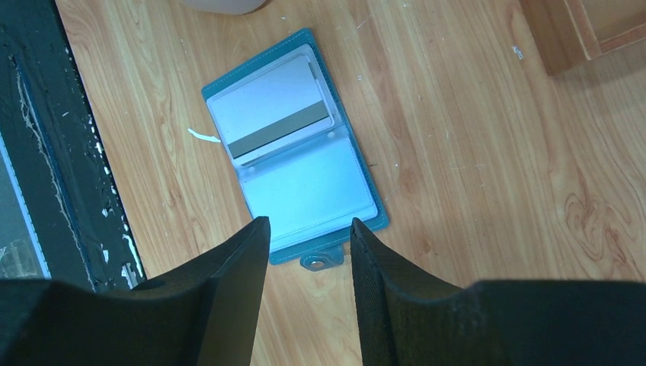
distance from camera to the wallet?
24.6 cm
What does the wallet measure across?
10.0 cm
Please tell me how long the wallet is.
17.3 cm
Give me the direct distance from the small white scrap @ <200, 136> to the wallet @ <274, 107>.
8.0 cm
